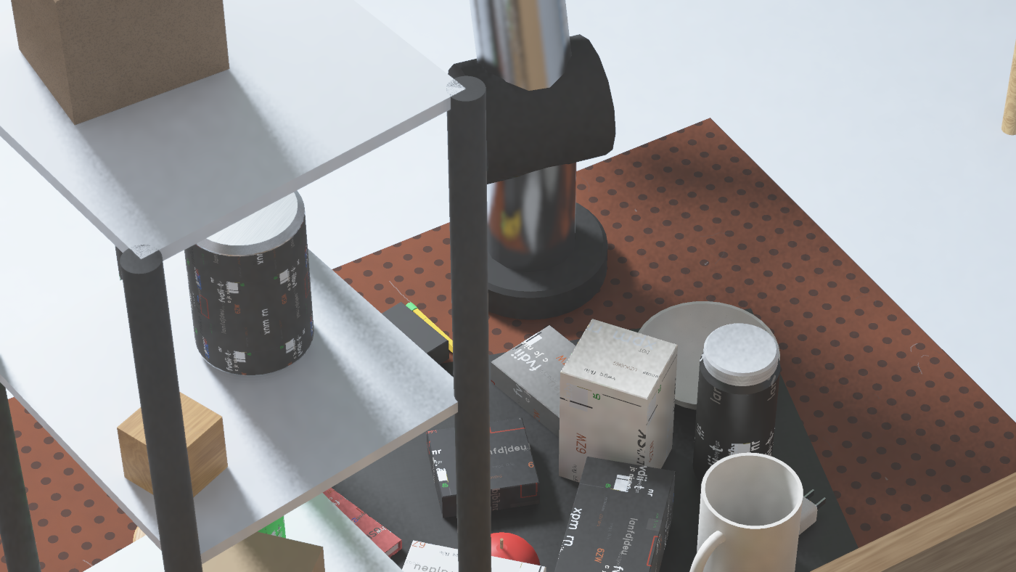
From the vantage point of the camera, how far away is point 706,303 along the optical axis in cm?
233.8

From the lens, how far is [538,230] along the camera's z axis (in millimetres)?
2333

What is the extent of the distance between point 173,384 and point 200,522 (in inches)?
6.30

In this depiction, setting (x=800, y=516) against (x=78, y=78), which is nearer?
(x=78, y=78)

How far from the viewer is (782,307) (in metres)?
2.38

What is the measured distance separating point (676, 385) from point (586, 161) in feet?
4.93

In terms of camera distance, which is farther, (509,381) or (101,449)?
(509,381)

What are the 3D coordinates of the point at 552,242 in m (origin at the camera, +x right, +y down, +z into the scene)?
(0.039, -0.038, 2.349)

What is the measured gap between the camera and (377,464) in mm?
2247

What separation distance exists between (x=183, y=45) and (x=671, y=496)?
2.764ft

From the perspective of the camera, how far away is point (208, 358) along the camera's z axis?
1.64 m

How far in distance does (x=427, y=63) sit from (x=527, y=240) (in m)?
0.87

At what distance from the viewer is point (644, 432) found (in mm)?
2155

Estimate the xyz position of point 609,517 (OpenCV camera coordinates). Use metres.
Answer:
(0.081, 0.185, 2.126)

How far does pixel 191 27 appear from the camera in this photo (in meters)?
1.44

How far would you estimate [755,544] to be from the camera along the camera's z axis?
207.4 cm

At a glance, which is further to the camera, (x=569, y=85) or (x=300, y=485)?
(x=569, y=85)
